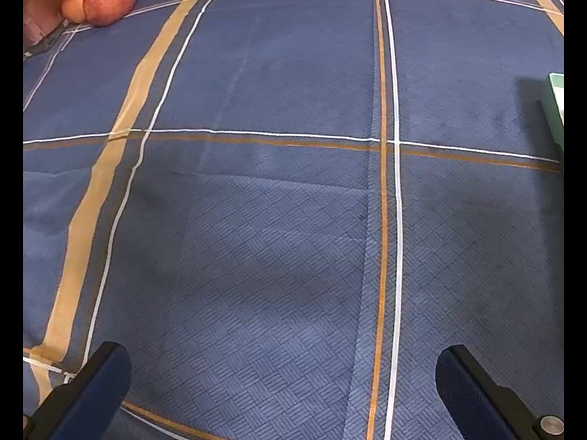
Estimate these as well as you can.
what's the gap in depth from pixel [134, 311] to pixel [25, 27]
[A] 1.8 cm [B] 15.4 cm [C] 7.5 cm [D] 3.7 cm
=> B
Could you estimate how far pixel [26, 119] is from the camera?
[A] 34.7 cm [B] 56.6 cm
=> A
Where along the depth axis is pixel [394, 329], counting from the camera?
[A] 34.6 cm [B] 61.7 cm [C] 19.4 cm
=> C
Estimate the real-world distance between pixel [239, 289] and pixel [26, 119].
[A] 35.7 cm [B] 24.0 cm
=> A
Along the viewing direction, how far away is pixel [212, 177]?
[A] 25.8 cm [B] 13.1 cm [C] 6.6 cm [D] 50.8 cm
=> A
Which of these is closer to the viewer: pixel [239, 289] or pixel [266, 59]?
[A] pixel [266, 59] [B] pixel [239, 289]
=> B
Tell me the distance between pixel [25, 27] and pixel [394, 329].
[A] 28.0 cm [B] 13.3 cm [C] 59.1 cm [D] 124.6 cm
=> C
